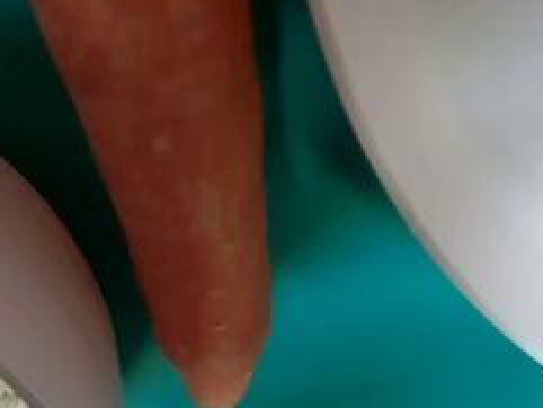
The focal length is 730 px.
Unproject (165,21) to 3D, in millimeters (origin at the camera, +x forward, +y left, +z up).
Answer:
(72, 11, 18)

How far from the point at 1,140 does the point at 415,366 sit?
0.247 feet

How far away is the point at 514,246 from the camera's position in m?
0.097

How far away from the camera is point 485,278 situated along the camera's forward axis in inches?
3.60

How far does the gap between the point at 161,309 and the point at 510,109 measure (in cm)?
5.1

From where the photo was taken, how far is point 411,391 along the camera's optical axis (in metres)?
0.129

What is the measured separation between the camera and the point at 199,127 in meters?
0.080

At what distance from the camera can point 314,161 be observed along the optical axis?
0.347ft

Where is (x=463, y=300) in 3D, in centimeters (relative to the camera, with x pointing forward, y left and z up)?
(11.9, -2.8, -1.5)

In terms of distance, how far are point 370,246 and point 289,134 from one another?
0.023 m

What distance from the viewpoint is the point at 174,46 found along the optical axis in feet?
0.241

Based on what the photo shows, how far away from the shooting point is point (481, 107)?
0.317ft

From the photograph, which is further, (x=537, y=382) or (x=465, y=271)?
(x=537, y=382)

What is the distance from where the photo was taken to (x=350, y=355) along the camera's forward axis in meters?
0.124

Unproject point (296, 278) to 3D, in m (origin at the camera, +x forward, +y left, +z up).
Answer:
(0.116, -0.003, -0.011)

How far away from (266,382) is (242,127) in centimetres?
5.8

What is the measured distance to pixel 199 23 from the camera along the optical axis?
73 millimetres

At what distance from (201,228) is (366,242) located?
0.033 metres

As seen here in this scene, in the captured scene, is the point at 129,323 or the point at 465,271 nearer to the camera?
the point at 465,271

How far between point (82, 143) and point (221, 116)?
0.030 meters

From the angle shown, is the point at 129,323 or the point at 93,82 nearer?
the point at 93,82
